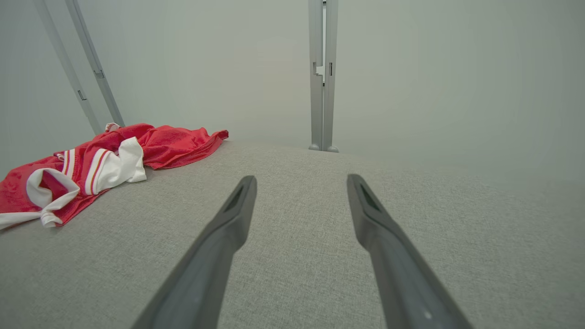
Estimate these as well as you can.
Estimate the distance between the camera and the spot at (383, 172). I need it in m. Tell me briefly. I'd estimate 0.371 metres.
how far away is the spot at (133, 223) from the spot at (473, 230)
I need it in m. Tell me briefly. Looks like 0.415 metres.
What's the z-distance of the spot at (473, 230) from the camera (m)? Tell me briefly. Roughly 0.250 metres.
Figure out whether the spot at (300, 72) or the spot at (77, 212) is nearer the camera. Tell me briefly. The spot at (77, 212) is in front.
